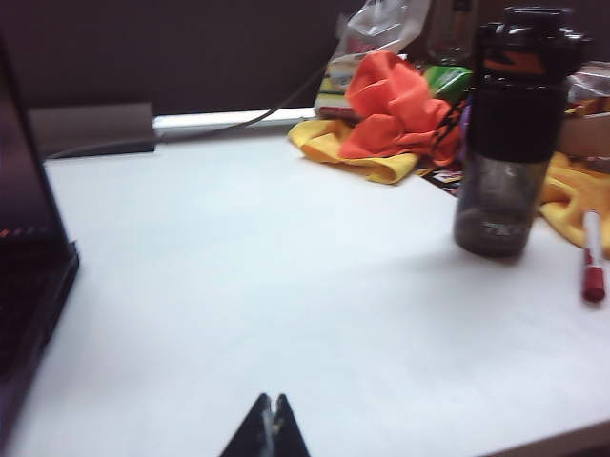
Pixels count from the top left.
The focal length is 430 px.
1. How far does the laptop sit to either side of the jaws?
Left: 22.1 cm
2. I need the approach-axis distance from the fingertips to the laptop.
Roughly 22.7 cm
